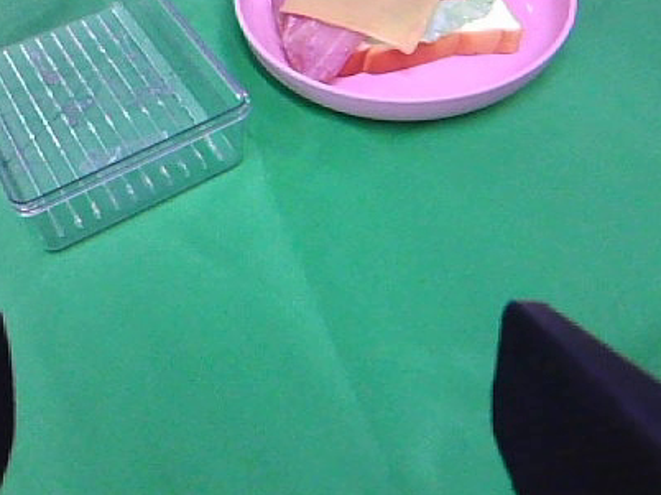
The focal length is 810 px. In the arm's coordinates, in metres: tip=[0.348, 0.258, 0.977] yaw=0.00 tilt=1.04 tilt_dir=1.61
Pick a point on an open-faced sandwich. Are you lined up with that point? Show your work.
Open-faced sandwich: at (393, 7)
Where the gripper would land if it went straight down: below the picture
Offset right in the picture ~ 0.079 m
Offset up in the picture ~ 0.329 m
Picture right, in the arm's axes = (cos(yaw), sin(yaw)) = (cos(0.00), sin(0.00)) = (1.000, 0.000)
Picture up, in the arm's axes = (-sin(yaw), cos(yaw)) = (0.000, 1.000)
Move = offset right * picture right + offset up * picture up = 0.079 * (1.000, 0.000) + 0.329 * (0.000, 1.000) = (0.079, 0.329) m
New position = tip + move = (0.348, 0.258) + (0.079, 0.329) = (0.427, 0.587) m
Length of the move = sqrt(0.079**2 + 0.329**2) = 0.338 m
Lined up (within 0.02 m)? 0.338 >= 0.02, so no
